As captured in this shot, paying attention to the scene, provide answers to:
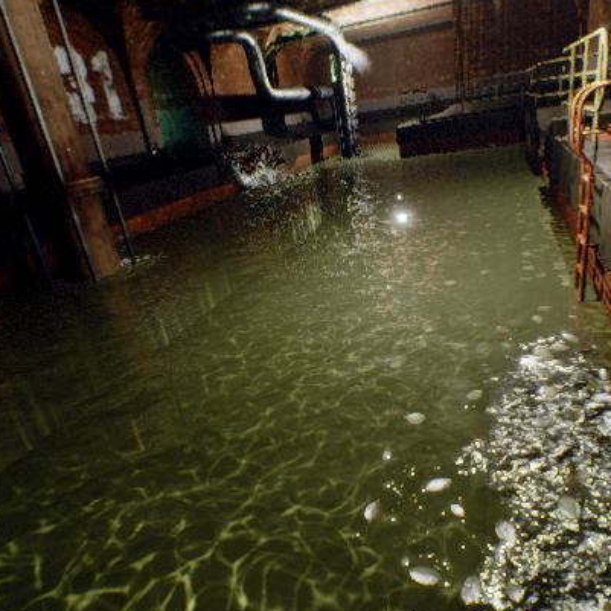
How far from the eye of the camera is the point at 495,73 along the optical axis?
2090 centimetres

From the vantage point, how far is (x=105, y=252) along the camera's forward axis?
30.2ft

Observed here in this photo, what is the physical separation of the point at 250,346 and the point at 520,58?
16.6 m

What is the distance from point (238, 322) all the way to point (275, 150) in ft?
27.7

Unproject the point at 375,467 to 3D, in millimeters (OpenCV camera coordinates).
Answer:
(1351, 3105, 9145)

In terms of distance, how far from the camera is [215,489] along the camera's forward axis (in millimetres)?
9382

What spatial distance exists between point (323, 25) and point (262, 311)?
481 inches

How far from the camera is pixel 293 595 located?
22.4 ft

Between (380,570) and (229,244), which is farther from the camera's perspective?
(229,244)

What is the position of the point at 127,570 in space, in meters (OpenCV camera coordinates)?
(-2.88, 4.31, 7.80)

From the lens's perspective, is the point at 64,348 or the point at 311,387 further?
the point at 311,387

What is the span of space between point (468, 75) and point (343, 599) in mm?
21290

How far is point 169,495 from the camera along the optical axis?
9.23m

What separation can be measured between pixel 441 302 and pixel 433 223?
7.14 metres

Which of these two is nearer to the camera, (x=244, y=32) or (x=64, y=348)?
(x=64, y=348)

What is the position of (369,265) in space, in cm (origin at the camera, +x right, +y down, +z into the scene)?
(276, -164, 2085)

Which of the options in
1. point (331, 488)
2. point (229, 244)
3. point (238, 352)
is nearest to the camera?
point (331, 488)

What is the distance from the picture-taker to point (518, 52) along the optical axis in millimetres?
20346

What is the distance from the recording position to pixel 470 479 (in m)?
7.97

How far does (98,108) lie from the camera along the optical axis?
14822mm

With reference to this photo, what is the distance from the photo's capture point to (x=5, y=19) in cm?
746

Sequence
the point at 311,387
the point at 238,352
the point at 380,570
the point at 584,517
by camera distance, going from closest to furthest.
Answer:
1. the point at 584,517
2. the point at 380,570
3. the point at 311,387
4. the point at 238,352

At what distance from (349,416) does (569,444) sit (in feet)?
18.6
